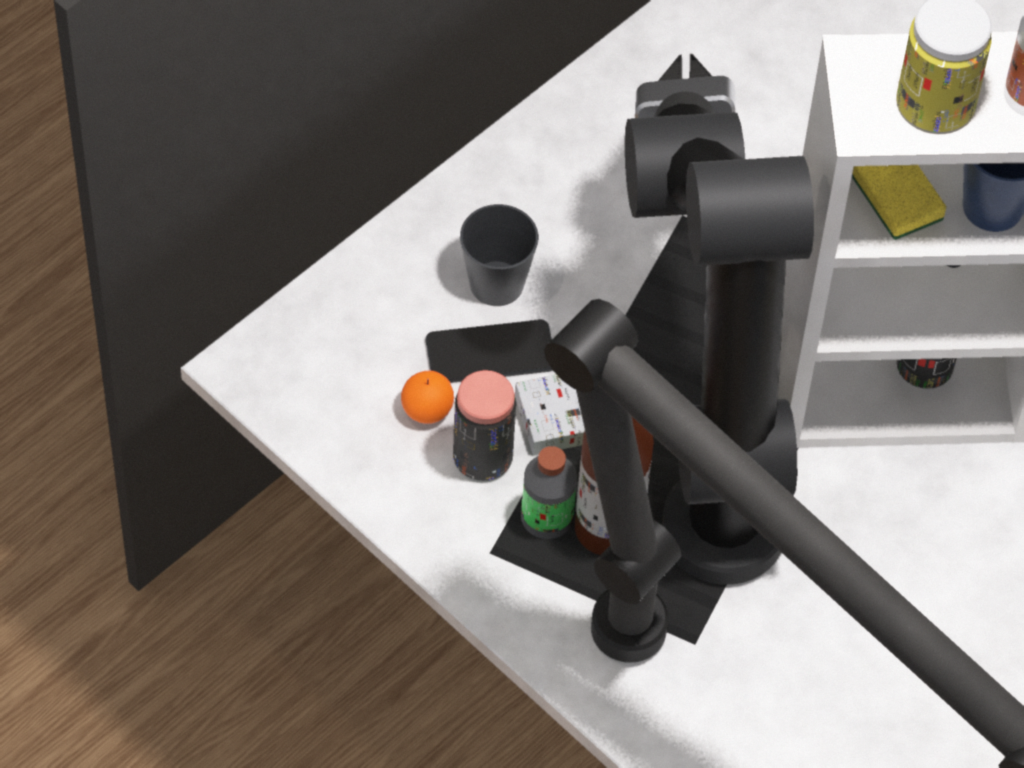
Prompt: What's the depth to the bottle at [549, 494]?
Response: 3.80 metres.

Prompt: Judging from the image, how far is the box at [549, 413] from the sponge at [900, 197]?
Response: 0.52 metres.

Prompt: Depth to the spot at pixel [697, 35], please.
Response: 4.26 metres.

